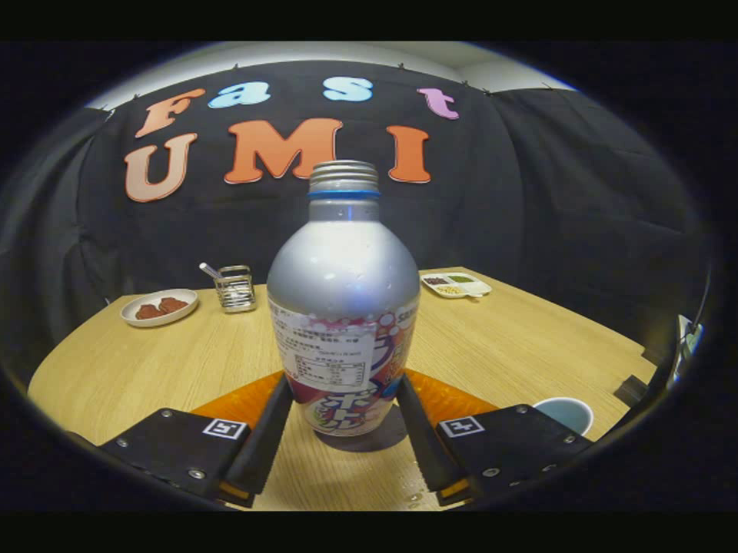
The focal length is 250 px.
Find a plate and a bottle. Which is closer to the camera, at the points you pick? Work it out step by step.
Plate: pixel (184, 294), depth: about 56.1 cm
Bottle: pixel (345, 271), depth: about 8.4 cm
Depths: 8.4 < 56.1
Closer: bottle
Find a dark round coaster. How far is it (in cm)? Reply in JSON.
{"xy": [369, 444], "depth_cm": 18.2}
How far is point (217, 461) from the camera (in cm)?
5.2
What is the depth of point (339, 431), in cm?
12.4
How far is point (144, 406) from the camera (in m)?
0.215
